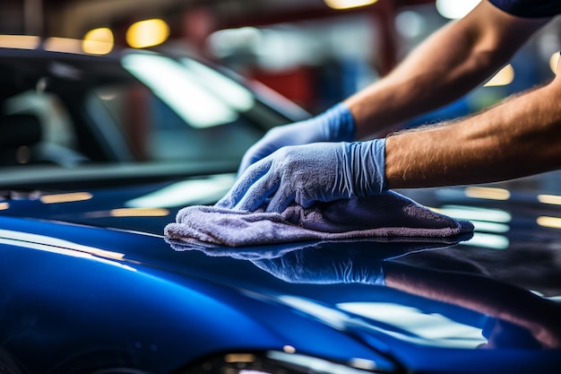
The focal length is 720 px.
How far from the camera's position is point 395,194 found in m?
1.20

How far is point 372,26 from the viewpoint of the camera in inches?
285

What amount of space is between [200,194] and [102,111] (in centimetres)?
108

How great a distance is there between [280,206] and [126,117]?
1.70 metres

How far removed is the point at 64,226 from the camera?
1.17 m

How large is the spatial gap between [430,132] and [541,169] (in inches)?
7.3

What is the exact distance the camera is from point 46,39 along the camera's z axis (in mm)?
2275

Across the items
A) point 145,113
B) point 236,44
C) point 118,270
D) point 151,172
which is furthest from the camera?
point 236,44

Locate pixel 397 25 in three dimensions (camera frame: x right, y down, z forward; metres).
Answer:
(1.14, -1.58, 7.08)

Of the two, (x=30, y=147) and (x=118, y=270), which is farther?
(x=30, y=147)

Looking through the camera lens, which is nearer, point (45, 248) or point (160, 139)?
point (45, 248)

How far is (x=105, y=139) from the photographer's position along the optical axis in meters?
2.43

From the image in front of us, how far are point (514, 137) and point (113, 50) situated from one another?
1.52 meters

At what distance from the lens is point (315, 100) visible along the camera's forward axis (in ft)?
27.7

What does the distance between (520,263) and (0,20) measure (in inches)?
414

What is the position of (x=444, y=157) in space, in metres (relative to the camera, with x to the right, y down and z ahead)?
(0.26, -0.05, 1.12)

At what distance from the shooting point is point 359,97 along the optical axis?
6.26ft

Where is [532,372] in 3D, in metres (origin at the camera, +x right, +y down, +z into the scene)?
(0.27, 0.20, 0.76)

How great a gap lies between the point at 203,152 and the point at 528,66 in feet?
19.0

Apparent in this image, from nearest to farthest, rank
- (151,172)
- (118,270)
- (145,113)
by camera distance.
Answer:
(118,270) → (151,172) → (145,113)

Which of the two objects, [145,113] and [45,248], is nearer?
[45,248]

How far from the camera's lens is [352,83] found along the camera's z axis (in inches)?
338

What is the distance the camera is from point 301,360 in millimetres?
783
